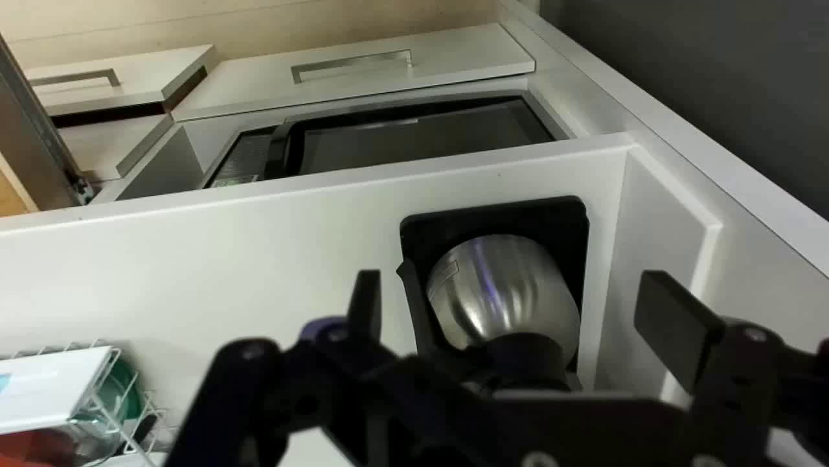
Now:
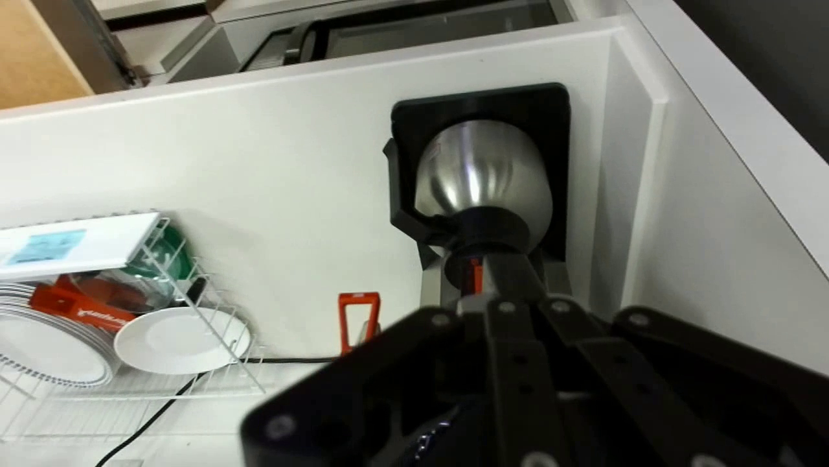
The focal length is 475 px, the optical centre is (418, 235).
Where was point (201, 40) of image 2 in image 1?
[159, 141]
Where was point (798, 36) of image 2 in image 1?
out of view
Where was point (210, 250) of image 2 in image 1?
[166, 381]
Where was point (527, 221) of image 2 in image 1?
[560, 344]
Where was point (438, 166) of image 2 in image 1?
[458, 289]
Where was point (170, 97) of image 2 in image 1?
[134, 216]
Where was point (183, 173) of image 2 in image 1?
[146, 297]
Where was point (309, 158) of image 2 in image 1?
[300, 276]
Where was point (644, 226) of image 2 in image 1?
hidden
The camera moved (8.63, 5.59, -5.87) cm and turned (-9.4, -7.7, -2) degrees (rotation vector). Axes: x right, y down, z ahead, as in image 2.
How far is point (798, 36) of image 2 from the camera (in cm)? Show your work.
In image 1: out of view, so can't triangulate
Estimated depth ≈ 39.8 cm
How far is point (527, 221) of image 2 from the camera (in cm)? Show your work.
In image 1: (560, 344)
Lens distortion: small
Corrected for the turn = (560, 344) rotated by (9.4, 7.7, 2) degrees = (626, 274)
Parallax in x = 626 - 527 = 99 px
Pixels from centre = 626 - 418 = 208 px
Depth = (focal length · move right - pixels from centre · move ahead) / parallax = (475 · 8.63 - 208 · (-5.87)) / 99 = (4099.25 - (-1220.96)) / 99 = 5320.21 / 99 = 53.7 cm
